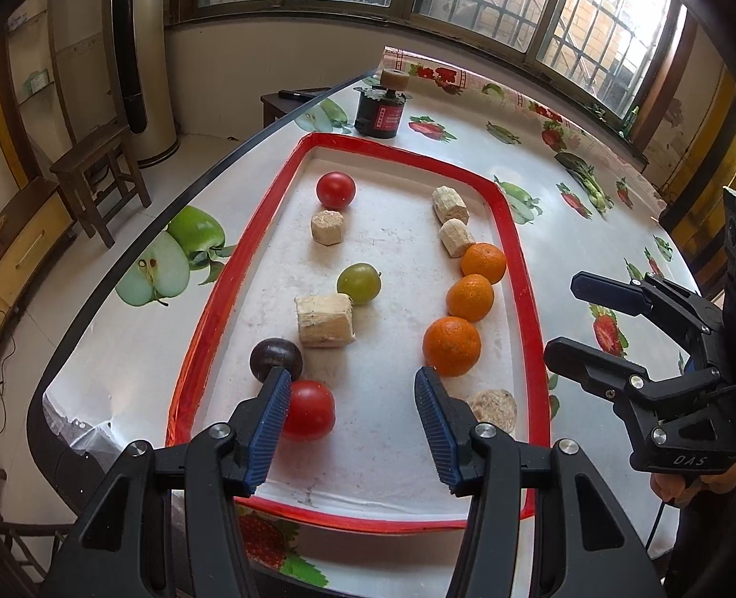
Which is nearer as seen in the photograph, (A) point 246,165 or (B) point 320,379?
(B) point 320,379

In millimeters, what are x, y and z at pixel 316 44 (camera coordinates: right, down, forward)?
(-225, -1214, 999)

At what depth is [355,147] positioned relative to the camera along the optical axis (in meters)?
0.267

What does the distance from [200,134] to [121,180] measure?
73.6cm

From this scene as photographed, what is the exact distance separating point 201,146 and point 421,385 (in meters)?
2.019

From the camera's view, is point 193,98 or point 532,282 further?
point 193,98

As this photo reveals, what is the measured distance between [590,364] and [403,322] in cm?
12.1

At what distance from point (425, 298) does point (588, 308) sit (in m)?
0.202

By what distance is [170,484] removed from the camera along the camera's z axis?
0.058 metres

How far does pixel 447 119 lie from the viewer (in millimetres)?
437

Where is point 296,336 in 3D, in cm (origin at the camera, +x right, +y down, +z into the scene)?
(-4.3, 2.3, 17.4)

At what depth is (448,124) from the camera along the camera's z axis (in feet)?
1.381

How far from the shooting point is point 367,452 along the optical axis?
0.146 metres

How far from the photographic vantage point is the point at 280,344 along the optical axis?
5.79 inches

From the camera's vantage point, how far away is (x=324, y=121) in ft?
1.042

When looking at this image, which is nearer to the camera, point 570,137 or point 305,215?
point 305,215

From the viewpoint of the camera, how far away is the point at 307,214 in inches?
9.15

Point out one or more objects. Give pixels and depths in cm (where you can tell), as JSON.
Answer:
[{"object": "wooden stool", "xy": [94, 152]}, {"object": "red-rimmed white tray", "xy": [527, 290], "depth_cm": 20.5}, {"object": "green grape", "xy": [359, 283], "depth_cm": 18.2}, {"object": "cork lid", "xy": [395, 80], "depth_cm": 27.6}, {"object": "dark plum", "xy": [275, 358], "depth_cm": 14.1}]
